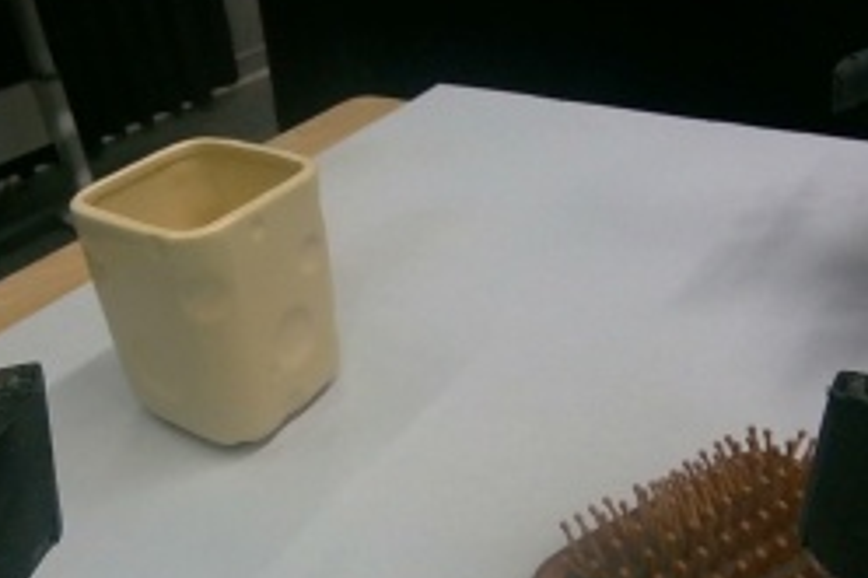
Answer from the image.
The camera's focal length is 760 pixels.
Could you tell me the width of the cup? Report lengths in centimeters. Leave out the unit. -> 10.1
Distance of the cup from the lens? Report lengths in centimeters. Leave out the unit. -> 28.2
